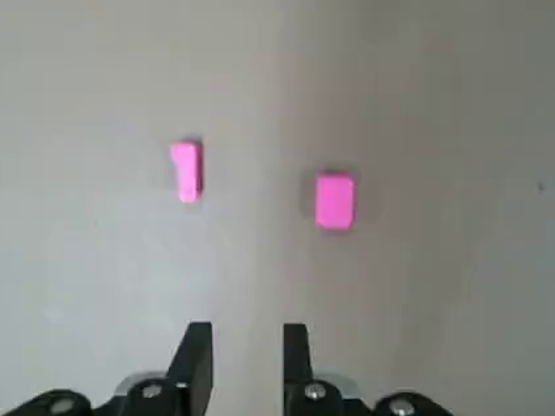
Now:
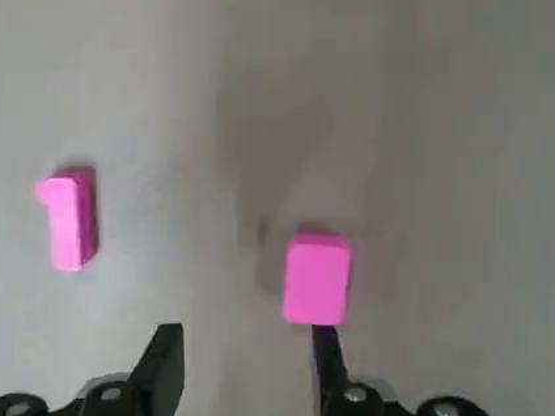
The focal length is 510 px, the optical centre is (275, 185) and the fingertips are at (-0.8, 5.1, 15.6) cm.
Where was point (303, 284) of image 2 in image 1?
[327, 203]
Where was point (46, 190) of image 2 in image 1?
[177, 153]
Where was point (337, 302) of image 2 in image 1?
[347, 214]
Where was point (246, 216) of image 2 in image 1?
[293, 166]
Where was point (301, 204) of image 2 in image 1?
[326, 153]
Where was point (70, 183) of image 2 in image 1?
[192, 147]
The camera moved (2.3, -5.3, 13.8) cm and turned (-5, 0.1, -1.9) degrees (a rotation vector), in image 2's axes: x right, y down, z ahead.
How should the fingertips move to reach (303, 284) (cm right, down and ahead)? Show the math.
In image 1: (327, 203)
Lens distortion: small
Corrected for the turn = (327, 203) rotated by (5, -0.1, 1.9) degrees = (326, 160)
Shift in y = 160 - 284 = -124 px
Pixels from centre = 160 - 185 = -25 px
Depth = (focal length · move down - pixels from centre · move ahead) / shift = (510 · (-5.3) - (-25) · 13.8) / (-124) = (-2703 - (-345)) / (-124) = -2358 / (-124) = 19.0 cm
Right of the camera = (x - centre x) · depth / focal length = (303 - 275) · 19.0 / 510 = 1.0 cm
Down from the camera = (y - centre y) · depth / focal length = (284 - 185) · 19.0 / 510 = 3.7 cm
From the fingertips = (right, down, depth) - fingertips = (1.0, 3.7, 19.0) - (-0.8, 5.1, 15.6) = (1.8, -1.4, 3.4) cm
Between the fingers? no
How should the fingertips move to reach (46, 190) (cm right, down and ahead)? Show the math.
In image 1: (177, 153)
Lens distortion: small
Corrected for the turn = (177, 153) rotated by (5, -0.1, 1.9) degrees = (177, 105)
Shift in x = 177 - 46 = 131 px
Pixels from centre = 177 - 275 = -98 px
Depth = (focal length · move right - pixels from centre · move ahead) / shift = (510 · 2.3 - (-98) · 13.8) / 131 = (1173 - (-1352.4)) / 131 = 2525.4 / 131 = 19.3 cm
Right of the camera = (x - centre x) · depth / focal length = (46 - 275) · 19.3 / 510 = -8.7 cm
Down from the camera = (y - centre y) · depth / focal length = (190 - 185) · 19.3 / 510 = 0.2 cm
From the fingertips = (right, down, depth) - fingertips = (-8.7, 0.2, 19.3) - (-0.8, 5.1, 15.6) = (-7.9, -4.9, 3.7) cm
Between the fingers? no
